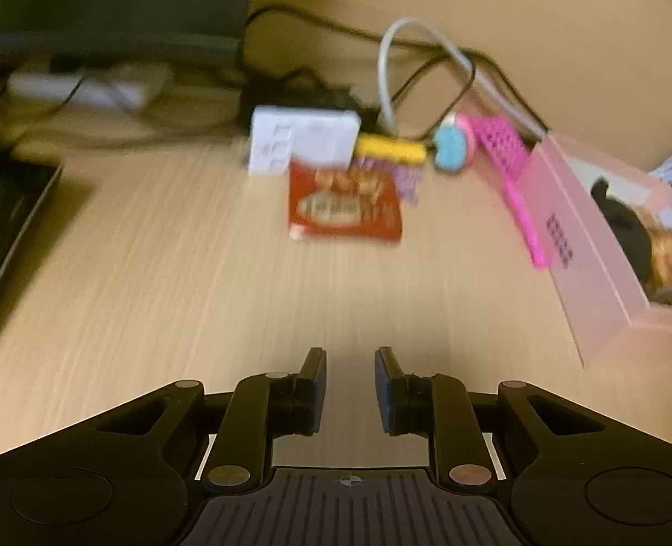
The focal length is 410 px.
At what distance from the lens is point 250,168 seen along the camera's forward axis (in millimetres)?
299

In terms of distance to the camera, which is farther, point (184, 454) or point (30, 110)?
point (30, 110)

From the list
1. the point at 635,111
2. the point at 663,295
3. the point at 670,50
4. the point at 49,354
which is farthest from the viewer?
the point at 635,111

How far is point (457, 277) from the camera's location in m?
0.277

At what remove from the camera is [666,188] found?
1.150 feet

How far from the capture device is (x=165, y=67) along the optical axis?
13.46 inches

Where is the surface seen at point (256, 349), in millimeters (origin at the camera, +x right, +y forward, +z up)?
(-42, 212, -40)

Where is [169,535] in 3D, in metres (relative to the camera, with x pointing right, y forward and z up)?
(-0.024, 0.046, -0.038)

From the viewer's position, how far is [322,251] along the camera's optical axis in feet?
0.875

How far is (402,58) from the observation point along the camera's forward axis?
0.351 metres

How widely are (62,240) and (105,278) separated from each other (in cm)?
5.0

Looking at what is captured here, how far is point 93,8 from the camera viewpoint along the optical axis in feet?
0.629

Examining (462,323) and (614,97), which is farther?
(614,97)

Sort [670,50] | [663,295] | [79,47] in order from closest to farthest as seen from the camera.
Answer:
1. [79,47]
2. [663,295]
3. [670,50]

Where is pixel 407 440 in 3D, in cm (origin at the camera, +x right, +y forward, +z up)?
(3.6, 19.5, -8.6)

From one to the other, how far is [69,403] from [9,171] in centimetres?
15.6

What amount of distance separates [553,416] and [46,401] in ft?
0.703

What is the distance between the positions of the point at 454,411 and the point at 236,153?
28.7 centimetres

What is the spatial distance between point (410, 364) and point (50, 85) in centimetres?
40.7

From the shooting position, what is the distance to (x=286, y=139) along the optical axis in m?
0.285

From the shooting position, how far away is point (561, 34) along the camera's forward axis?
12.05 inches

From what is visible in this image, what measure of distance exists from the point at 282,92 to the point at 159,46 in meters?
0.137

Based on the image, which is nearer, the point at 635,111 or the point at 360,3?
the point at 360,3
